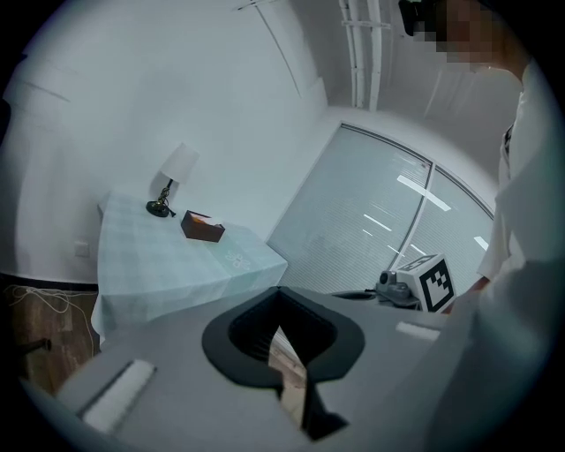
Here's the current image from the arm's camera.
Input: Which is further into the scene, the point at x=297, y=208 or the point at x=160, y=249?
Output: The point at x=297, y=208
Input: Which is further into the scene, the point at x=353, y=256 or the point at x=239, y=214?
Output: The point at x=239, y=214
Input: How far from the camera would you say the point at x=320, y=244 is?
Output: 118.1 centimetres
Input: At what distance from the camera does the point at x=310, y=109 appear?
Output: 119.0 centimetres
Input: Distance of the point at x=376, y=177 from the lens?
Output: 109.0 centimetres
